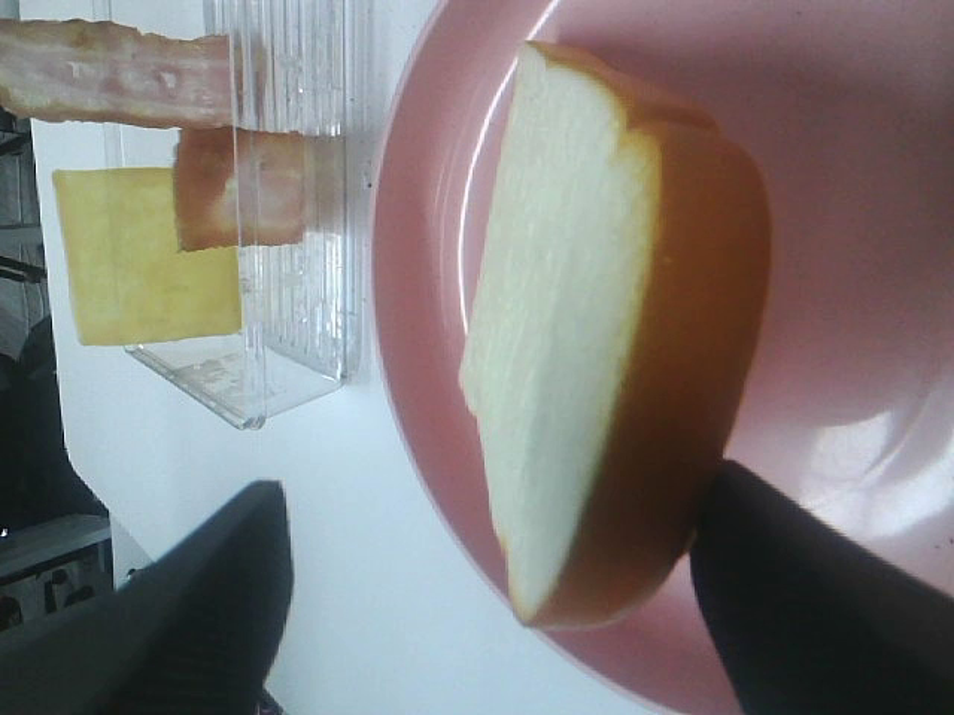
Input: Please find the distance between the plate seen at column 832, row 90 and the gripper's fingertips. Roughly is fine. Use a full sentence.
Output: The Euclidean distance from the gripper fingertips to the plate seen at column 832, row 90 is 0.12 m.
